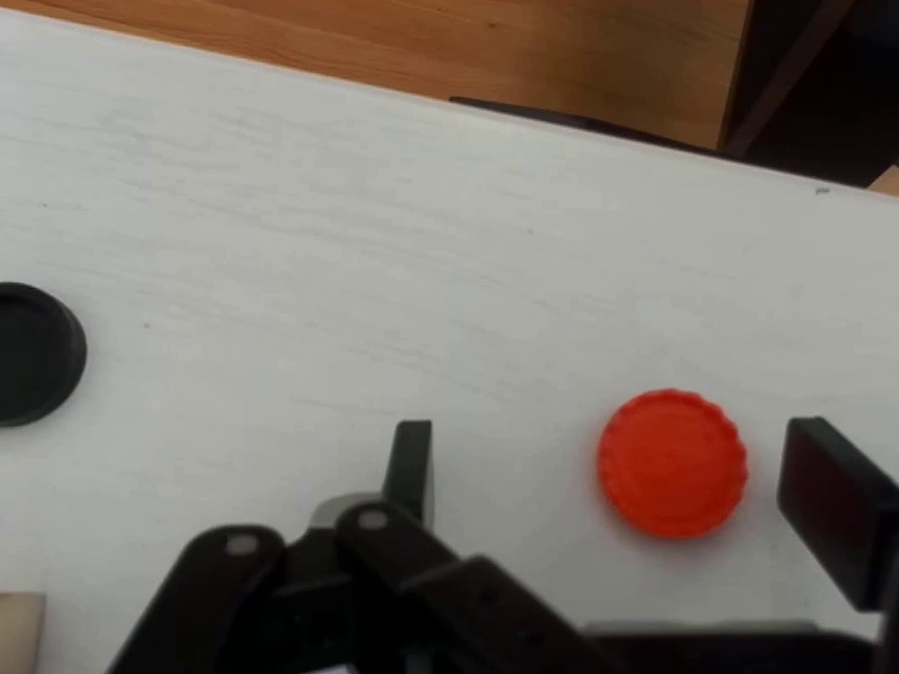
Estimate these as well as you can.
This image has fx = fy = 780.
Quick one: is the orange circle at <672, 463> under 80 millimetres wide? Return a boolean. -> True
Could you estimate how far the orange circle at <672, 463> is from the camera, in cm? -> 16.8 centimetres
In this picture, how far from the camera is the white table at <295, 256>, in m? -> 0.182 metres
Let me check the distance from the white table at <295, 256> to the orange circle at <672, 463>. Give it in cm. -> 9.8 centimetres
